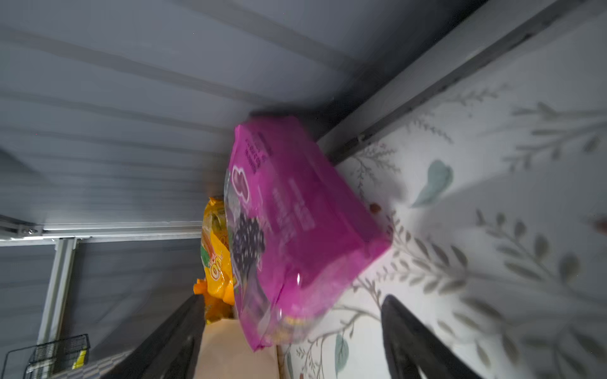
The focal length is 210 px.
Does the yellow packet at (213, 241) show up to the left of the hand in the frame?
yes
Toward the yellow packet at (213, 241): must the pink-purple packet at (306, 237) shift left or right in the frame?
left
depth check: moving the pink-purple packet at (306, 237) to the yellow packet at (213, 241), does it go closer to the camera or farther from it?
farther
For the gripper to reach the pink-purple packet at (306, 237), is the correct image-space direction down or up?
up
